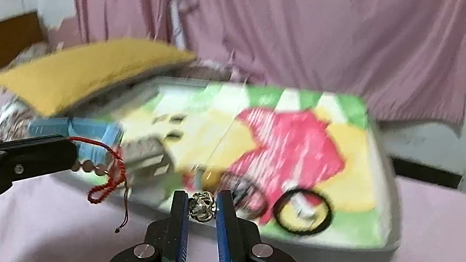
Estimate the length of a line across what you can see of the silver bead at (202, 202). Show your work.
Real span ≈ 1.5 cm
Edge pixels: (202, 191), (202, 223)
Span in pixels = 223 − 191 = 32 px
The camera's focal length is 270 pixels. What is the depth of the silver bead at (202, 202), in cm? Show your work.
Depth = focal length × real span / span in pixels = 270 × 1.5 / 32 = 12.7 cm
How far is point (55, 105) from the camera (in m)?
0.513
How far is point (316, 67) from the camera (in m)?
1.168
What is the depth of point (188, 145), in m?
0.320
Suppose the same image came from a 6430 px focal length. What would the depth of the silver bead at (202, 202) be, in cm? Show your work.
Depth = focal length × real span / span in pixels = 6430 × 1.5 / 32 = 301.4 cm
